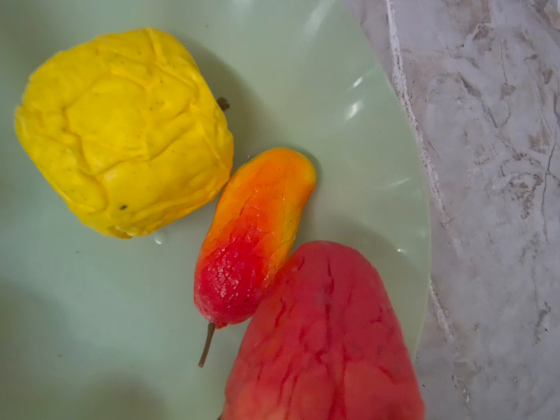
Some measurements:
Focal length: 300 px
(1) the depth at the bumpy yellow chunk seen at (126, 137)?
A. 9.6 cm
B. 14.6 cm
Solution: A
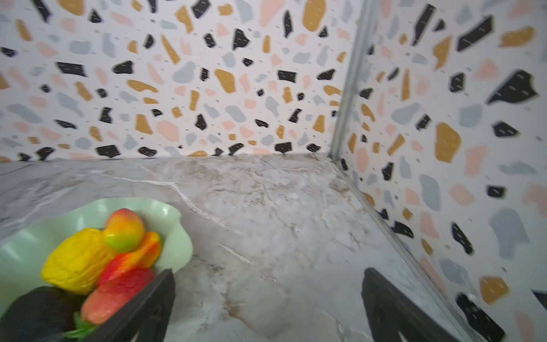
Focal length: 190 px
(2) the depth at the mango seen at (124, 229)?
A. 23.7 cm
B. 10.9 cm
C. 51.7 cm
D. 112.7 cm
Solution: A
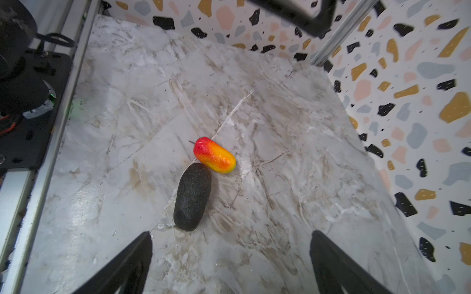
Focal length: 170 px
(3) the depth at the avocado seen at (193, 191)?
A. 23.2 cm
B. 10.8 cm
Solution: A
